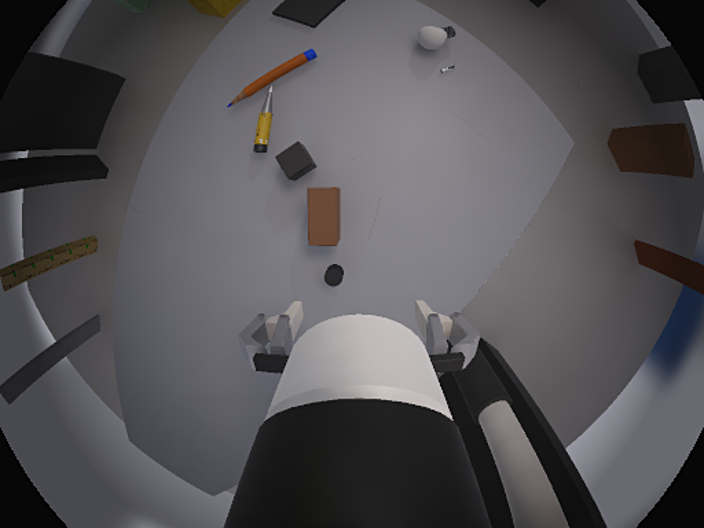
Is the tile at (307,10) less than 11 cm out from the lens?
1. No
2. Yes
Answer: 1. No
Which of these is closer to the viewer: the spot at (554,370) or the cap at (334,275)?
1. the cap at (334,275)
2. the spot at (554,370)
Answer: 1. the cap at (334,275)
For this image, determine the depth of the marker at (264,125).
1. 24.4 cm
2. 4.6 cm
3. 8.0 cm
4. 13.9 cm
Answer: 1. 24.4 cm
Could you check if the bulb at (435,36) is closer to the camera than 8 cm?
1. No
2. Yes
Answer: 1. No
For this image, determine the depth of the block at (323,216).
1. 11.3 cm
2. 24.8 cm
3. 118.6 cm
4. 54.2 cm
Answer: 2. 24.8 cm
